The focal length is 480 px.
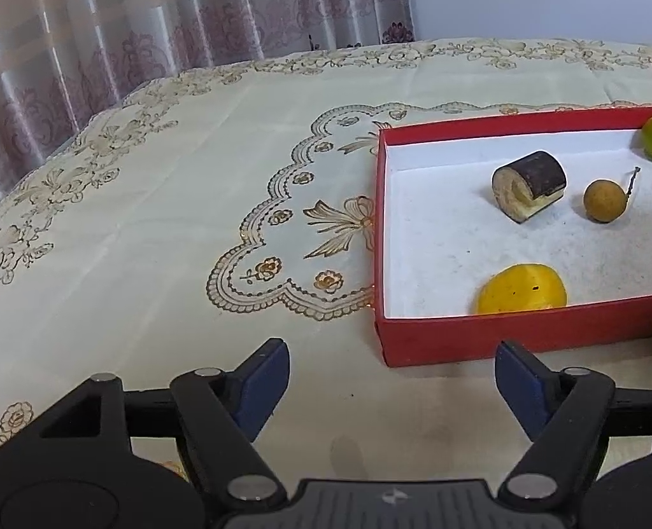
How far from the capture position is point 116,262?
1.125 ft

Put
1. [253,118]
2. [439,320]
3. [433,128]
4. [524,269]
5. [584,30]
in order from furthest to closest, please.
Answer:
1. [584,30]
2. [253,118]
3. [433,128]
4. [524,269]
5. [439,320]

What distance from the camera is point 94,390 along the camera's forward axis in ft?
0.303

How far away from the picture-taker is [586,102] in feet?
1.286

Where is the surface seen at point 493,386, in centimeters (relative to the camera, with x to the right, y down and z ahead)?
(7.4, 5.6, 20.1)

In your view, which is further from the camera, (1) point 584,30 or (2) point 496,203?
(1) point 584,30

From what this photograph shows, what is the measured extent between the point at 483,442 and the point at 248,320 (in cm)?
14.6

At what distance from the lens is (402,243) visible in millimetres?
288

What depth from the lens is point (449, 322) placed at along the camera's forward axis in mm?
192

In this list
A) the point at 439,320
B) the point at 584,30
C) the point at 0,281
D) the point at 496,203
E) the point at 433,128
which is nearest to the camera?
the point at 439,320

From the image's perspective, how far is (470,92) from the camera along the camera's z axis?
0.451 m

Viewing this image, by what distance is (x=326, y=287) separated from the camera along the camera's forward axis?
0.906ft

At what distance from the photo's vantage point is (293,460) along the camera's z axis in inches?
7.68

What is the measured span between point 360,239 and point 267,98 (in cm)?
30.9

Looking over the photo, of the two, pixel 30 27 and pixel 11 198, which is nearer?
pixel 11 198

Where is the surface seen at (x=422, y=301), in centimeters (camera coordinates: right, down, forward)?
(5.1, 2.0, 24.9)

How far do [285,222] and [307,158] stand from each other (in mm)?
93

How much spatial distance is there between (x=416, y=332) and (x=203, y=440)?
13.8 centimetres

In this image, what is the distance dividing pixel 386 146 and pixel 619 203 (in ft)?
0.562

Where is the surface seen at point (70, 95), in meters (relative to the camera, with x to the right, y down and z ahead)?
(-0.468, -0.289, 0.728)

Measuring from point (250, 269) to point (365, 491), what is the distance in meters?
0.249

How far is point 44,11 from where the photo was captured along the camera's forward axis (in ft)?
2.051

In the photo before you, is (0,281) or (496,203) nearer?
(496,203)
